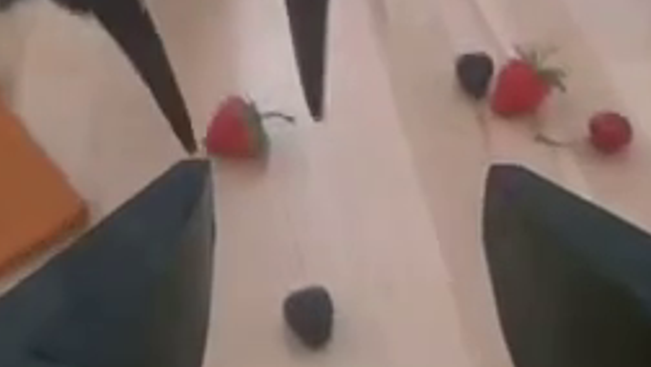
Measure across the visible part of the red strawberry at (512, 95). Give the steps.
True size ≈ 4.0 cm
Edge pixels: (496, 114), (541, 64)
Apparent size = √((541 − 496)² + (114 − 64)²) = 67 px
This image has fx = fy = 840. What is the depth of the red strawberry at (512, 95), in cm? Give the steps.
Depth = focal length × true size ÷ apparent size = 840 × 4.0 ÷ 67 = 50.1 cm
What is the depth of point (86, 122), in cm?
51.3
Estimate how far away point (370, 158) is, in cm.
48.7
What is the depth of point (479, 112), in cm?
51.5
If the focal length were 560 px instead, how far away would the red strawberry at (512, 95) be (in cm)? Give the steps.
Depth = focal length × true size ÷ apparent size = 560 × 4.0 ÷ 67 = 33.4 cm
